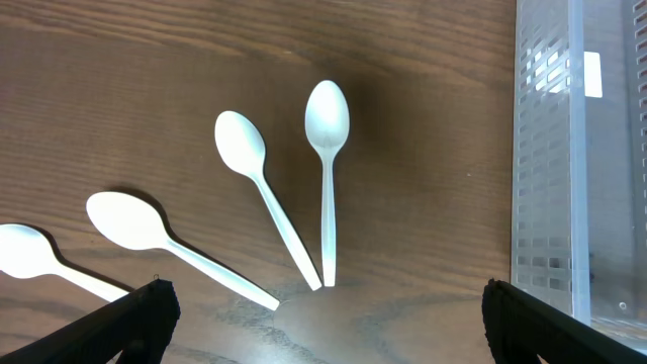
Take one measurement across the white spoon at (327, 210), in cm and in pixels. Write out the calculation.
Physical size ≈ 17.0 cm
Edge pixels: (327, 81), (327, 285)
Size in pixels = 285 - 81 = 204 px
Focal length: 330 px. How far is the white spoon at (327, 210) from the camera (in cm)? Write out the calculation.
Distance = focal length * physical size / size in pixels = 330 * 17.0 / 204 = 27.5 cm
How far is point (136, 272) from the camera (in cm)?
25.8
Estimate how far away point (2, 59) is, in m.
0.289
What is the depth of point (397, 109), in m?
0.290
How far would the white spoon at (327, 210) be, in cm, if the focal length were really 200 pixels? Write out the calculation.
Distance = focal length * physical size / size in pixels = 200 * 17.0 / 204 = 16.7 cm
